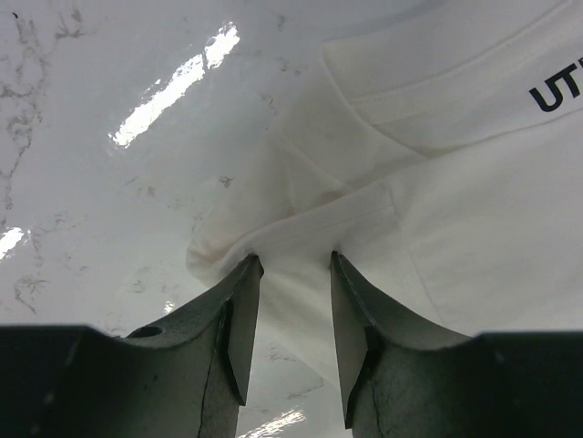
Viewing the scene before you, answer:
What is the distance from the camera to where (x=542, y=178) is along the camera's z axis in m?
0.143

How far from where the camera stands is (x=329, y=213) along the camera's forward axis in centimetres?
14.8

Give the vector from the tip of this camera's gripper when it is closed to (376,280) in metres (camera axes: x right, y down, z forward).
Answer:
(0.039, 0.009, 0.015)

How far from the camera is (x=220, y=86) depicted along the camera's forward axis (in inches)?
4.81

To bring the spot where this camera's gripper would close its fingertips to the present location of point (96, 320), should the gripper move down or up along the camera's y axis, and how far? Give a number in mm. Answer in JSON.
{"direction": "down", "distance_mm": 28}

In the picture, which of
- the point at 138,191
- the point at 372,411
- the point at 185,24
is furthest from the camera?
the point at 138,191

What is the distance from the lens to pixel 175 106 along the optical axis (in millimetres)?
124

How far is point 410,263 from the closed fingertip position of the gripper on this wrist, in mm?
53

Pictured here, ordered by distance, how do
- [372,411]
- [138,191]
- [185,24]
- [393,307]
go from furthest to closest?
[138,191] > [185,24] > [393,307] > [372,411]

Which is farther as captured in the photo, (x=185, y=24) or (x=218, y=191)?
(x=218, y=191)

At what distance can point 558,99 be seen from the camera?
12.9 cm

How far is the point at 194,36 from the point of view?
0.377 feet

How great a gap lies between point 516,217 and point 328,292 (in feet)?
0.288

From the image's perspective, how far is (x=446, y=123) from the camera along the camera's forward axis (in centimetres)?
13.2

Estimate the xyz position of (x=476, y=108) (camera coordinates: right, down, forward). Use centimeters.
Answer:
(6.6, -4.1, 12.9)

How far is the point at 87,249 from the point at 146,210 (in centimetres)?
3.3

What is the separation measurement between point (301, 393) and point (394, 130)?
0.475 ft

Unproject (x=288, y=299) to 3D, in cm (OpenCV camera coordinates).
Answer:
(-0.4, 3.7, 16.7)

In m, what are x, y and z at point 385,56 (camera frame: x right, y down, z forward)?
(0.030, -0.056, 0.120)

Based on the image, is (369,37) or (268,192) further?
(268,192)

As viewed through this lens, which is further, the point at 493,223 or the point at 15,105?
the point at 493,223

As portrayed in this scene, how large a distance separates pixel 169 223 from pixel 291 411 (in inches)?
5.08

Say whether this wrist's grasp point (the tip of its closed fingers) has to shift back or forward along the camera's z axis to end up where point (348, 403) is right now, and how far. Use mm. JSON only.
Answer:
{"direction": "back", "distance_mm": 47}

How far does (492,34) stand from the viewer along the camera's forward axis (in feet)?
0.385

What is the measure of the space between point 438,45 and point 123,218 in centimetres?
13.3

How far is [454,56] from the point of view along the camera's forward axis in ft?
0.395
